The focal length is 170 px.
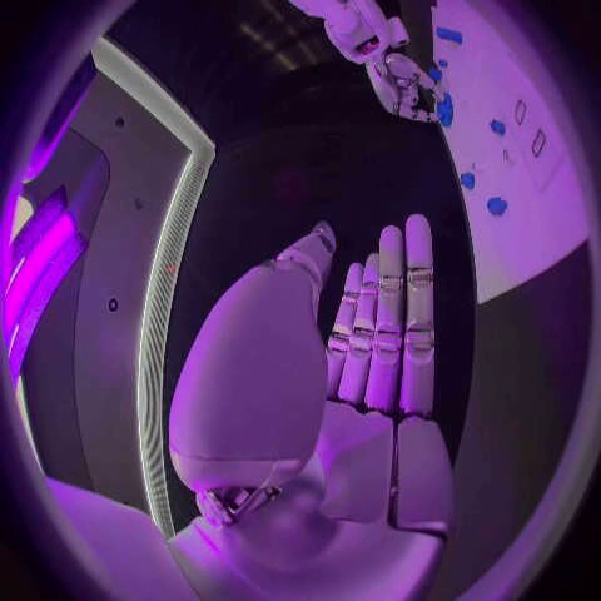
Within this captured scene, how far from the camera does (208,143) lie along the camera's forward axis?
195.7 centimetres

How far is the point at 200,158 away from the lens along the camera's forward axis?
1.89 m

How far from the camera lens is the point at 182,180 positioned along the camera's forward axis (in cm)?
175.3
